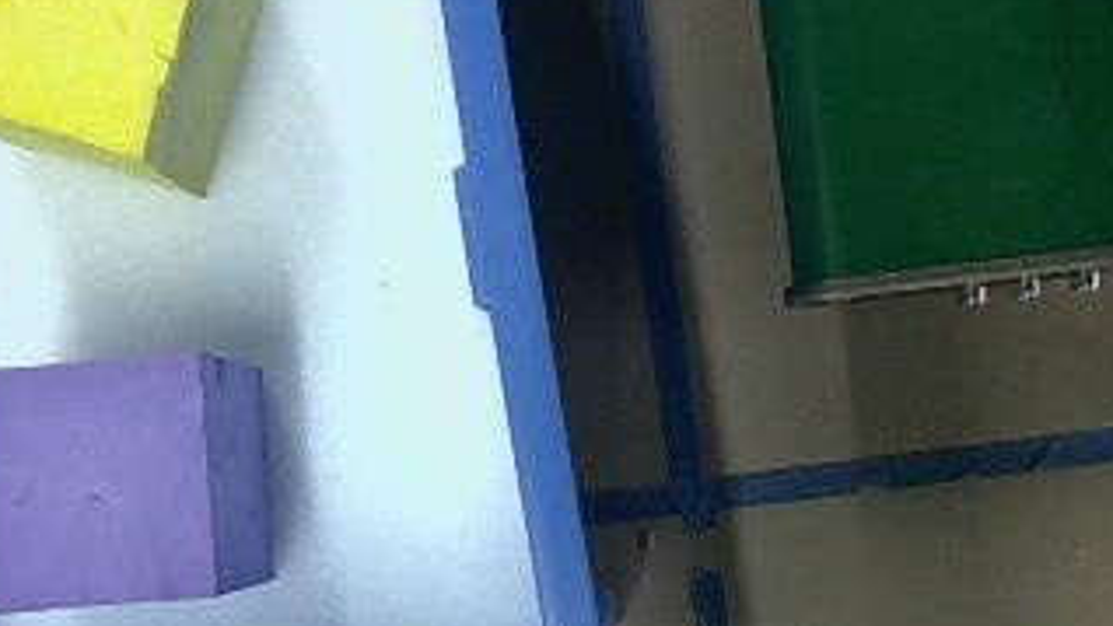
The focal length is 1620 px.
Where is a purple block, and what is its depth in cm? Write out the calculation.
Pixel: (117, 473)
Edge pixels: (107, 363), (127, 600)
Size in the image = √((127 - 107)² + (600 - 363)²) = 238 px
Real size ≈ 5.6 cm
Depth = focal length · real size / size in the image = 1620 · 5.6 / 238 = 38.1 cm
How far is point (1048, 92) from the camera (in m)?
0.391
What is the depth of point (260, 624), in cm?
44.1
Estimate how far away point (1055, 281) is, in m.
0.462
